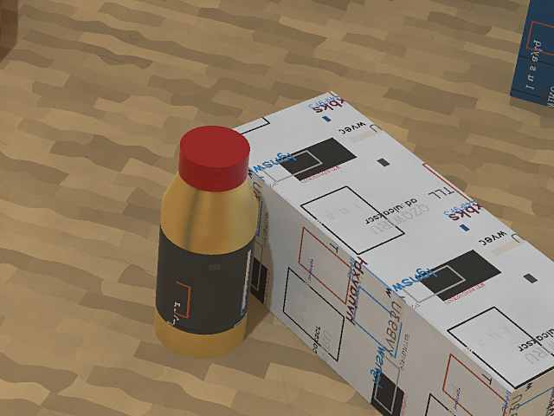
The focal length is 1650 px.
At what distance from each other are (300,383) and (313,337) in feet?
0.079

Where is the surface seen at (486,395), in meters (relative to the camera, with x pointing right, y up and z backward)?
(0.084, -0.076, -0.664)

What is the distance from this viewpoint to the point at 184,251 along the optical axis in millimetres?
711

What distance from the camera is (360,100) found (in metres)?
0.922

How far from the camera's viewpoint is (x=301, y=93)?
36.31 inches

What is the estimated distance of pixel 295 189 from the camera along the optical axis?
2.424 feet

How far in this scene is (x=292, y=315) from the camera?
30.00 inches

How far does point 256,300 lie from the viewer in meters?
0.782

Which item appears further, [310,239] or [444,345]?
[310,239]

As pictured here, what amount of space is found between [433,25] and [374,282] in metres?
0.329

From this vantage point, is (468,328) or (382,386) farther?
(382,386)

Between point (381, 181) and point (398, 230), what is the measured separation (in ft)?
0.114

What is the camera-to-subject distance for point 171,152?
86.8cm

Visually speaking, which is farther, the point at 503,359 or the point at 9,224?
the point at 9,224

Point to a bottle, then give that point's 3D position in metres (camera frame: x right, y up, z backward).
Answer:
[206, 246], at (-0.030, -0.017, -0.707)

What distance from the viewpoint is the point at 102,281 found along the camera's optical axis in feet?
2.569

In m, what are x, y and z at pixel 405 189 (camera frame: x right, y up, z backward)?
(0.058, 0.008, -0.746)

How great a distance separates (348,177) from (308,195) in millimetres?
24
